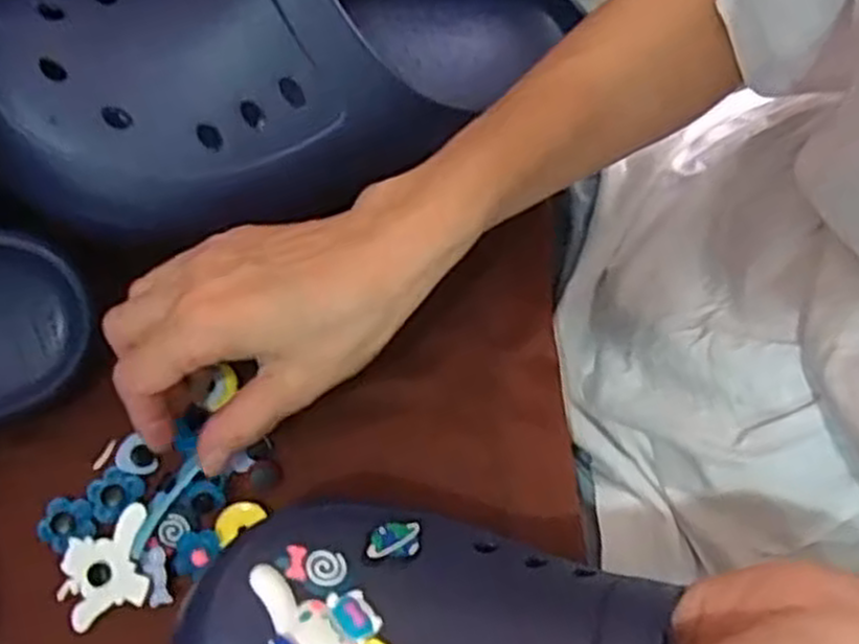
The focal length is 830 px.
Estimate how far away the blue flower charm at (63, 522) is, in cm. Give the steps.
Edges: (38, 536), (92, 507)
Real span ≈ 2.7 cm
Span in the image = sqrt((92 - 38)^2 + (536 - 507)^2) = 61 px
Distance from the camera = focal length * real span / span in the image = 830 * 2.7 / 61 = 36.7 cm
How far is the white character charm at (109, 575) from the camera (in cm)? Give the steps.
Edges: (141, 503), (74, 631)
Real span ≈ 6.3 cm
Span in the image = sqrt((141 - 74)^2 + (631 - 503)^2) = 144 px
Distance from the camera = focal length * real span / span in the image = 830 * 6.3 / 144 = 36.3 cm
